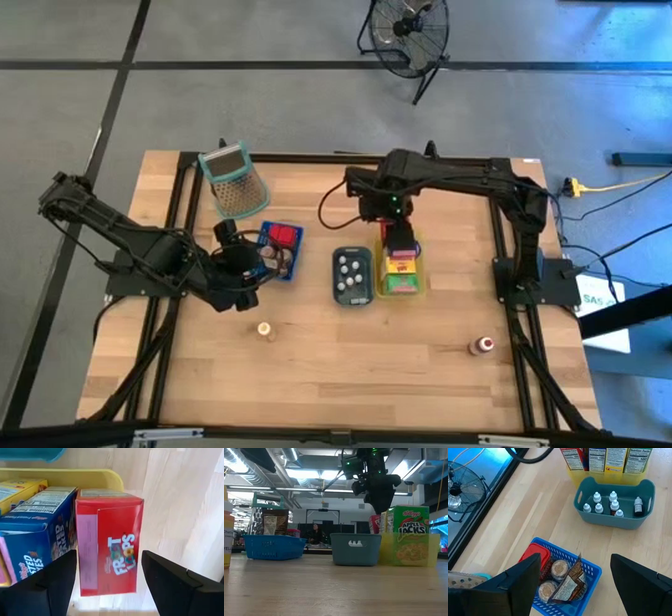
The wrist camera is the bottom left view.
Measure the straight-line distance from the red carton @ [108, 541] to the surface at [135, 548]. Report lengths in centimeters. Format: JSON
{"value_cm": 2.0}
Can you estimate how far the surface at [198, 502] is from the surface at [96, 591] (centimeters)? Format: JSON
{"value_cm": 21.2}
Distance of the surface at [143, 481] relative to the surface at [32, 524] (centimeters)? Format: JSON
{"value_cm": 17.0}
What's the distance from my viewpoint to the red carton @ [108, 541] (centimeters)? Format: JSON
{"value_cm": 10.3}
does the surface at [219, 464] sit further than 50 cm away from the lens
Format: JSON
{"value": false}
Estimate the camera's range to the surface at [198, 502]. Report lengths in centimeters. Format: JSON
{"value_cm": 24.3}
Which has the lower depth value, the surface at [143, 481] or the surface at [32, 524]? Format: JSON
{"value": "surface at [32, 524]"}
